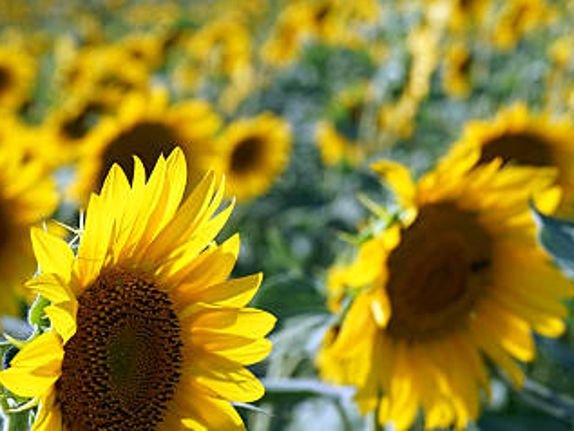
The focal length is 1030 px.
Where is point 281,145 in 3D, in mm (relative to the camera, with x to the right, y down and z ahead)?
(-18, -247, 3712)

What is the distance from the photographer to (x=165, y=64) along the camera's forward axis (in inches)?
200

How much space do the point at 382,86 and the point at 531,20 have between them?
1388mm

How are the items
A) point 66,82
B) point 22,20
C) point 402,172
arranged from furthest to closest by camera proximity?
point 22,20
point 66,82
point 402,172

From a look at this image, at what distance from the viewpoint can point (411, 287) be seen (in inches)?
60.9

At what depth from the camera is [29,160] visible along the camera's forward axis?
2819 mm

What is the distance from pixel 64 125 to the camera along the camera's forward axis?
347 centimetres

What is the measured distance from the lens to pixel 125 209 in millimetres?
935

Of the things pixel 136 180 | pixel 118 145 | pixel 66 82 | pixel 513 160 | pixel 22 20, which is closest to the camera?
pixel 136 180

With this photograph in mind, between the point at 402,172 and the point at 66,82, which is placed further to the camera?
the point at 66,82

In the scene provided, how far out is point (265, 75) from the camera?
215 inches

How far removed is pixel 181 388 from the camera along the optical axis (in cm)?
103

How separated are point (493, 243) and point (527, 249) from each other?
0.06m

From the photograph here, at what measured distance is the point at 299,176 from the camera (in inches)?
188

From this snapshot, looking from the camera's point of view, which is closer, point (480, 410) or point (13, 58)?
point (480, 410)

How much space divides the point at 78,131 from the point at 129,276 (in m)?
2.62

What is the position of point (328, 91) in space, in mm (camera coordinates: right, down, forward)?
(209, -614, 5163)

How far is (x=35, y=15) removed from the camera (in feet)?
46.3

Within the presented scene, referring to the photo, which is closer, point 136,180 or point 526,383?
point 136,180

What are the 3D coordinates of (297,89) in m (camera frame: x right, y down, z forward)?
(0.06, -0.63, 5.24)

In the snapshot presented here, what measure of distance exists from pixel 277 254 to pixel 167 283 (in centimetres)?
107

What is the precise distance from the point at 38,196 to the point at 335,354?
3.49 ft

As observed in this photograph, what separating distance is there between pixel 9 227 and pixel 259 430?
0.69 meters
